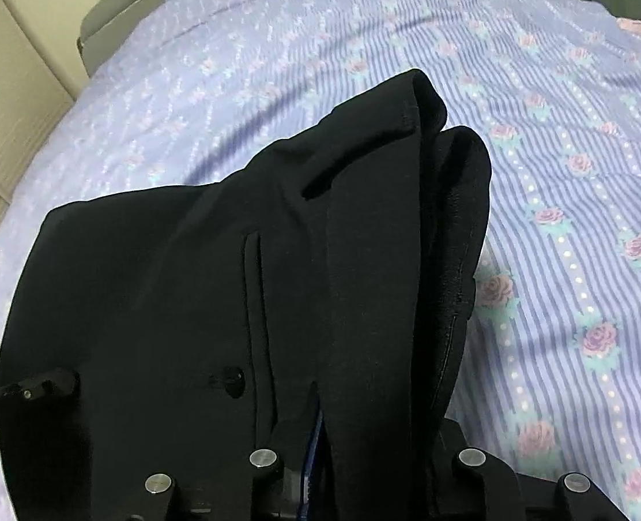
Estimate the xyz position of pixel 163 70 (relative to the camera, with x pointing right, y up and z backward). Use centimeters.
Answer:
(-35.1, 41.4, -64.3)

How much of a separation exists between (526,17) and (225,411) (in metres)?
0.521

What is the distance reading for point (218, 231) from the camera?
0.189 m

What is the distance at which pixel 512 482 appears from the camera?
0.054 metres

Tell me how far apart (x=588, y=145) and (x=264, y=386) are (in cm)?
27.4

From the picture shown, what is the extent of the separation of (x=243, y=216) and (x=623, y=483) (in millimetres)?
242

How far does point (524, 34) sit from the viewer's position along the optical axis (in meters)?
0.304

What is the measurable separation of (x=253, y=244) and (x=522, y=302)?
144mm

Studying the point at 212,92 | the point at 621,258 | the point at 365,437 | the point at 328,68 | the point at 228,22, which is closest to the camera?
the point at 365,437

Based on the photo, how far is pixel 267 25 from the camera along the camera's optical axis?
562mm

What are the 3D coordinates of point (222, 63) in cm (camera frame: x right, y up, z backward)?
(-16.9, 32.3, -50.6)

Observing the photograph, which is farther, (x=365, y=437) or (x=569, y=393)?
(x=569, y=393)

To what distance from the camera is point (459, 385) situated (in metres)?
0.160

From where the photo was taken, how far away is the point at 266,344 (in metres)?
0.144

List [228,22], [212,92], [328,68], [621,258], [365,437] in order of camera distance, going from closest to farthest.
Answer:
[365,437]
[621,258]
[328,68]
[212,92]
[228,22]

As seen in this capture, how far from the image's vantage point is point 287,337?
0.461ft

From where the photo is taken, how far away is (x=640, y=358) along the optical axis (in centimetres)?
12.7

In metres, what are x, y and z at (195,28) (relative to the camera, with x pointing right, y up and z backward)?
(-0.388, 0.685, -0.846)

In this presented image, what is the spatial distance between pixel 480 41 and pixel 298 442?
41.6 centimetres

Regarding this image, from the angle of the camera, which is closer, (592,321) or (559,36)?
(592,321)

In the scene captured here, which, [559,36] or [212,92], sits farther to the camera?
[212,92]

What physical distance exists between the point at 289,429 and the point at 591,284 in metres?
0.181

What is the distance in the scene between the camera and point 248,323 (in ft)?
0.501
